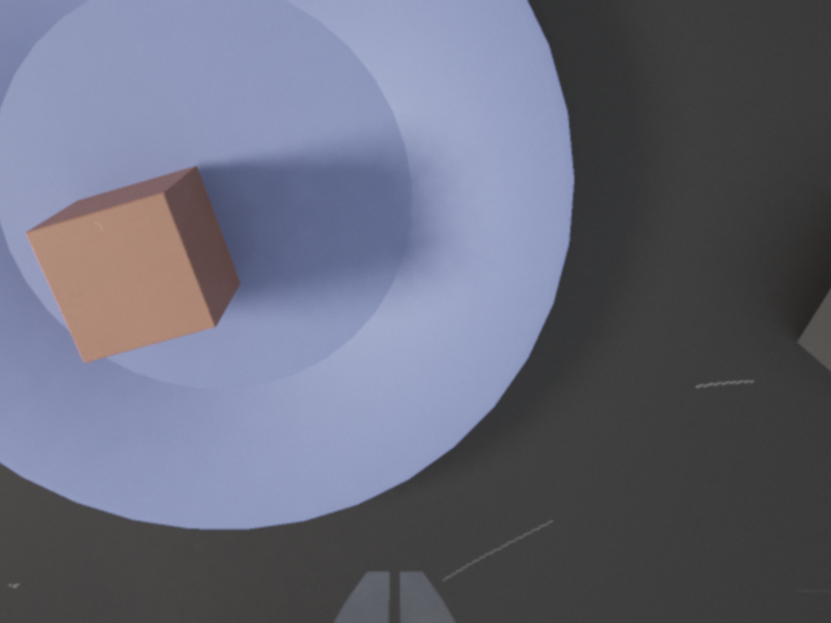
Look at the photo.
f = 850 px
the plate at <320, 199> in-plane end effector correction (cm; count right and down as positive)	-2.4, -2.6
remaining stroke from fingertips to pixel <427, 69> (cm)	16.3
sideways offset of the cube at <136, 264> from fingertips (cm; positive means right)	-7.2
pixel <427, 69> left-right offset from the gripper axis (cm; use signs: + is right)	1.0
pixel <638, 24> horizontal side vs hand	right
